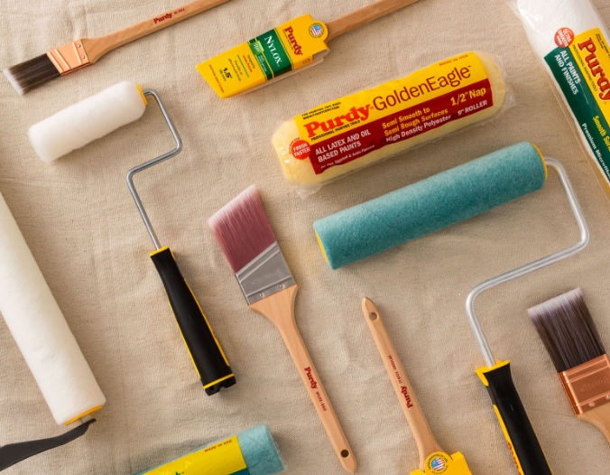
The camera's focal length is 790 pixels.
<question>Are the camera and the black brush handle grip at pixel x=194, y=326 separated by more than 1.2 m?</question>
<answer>No</answer>
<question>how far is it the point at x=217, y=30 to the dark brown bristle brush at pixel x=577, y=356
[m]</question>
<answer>0.484 m</answer>
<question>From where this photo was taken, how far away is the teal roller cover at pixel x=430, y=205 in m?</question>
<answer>0.759 m</answer>
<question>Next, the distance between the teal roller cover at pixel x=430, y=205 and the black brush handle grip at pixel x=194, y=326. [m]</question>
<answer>0.256 m</answer>
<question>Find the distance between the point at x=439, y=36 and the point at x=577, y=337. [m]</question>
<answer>0.330 m</answer>
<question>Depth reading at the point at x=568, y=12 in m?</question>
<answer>0.754 m</answer>
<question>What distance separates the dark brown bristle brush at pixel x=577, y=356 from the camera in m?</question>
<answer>0.775 m</answer>
